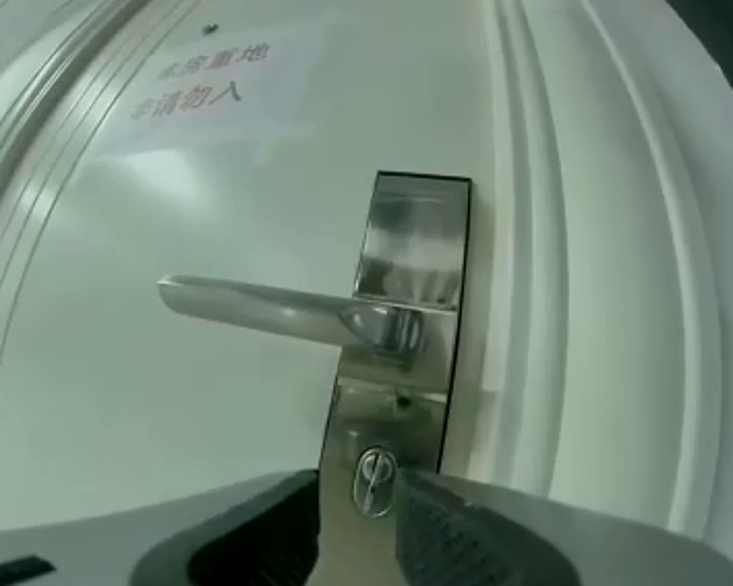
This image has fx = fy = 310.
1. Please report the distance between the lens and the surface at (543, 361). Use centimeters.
about 13.7 centimeters
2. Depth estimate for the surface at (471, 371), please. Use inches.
about 6.6 inches
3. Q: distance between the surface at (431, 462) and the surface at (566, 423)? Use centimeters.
about 7.0 centimeters
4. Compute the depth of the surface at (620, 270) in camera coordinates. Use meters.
about 0.135 meters
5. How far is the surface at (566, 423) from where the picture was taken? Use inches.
about 4.8 inches
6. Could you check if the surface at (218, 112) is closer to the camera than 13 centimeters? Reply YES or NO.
NO
